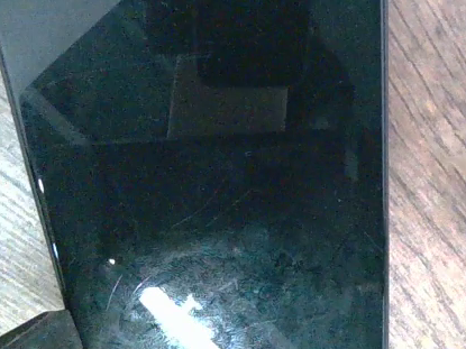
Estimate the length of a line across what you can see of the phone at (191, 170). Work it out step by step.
Real size: about 7.3 cm
Edges: (28, 172), (383, 169)
Apparent size = sqrt((383 - 28)^2 + (172 - 169)^2) = 355 px
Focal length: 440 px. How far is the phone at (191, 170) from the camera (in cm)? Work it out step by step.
Distance = focal length * real size / apparent size = 440 * 7.3 / 355 = 9.0 cm
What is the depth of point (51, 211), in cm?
8.9
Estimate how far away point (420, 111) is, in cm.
9.9
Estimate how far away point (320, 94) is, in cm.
8.8
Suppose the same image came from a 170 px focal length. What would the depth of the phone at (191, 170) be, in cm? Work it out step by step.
Distance = focal length * real size / apparent size = 170 * 7.3 / 355 = 3.5 cm
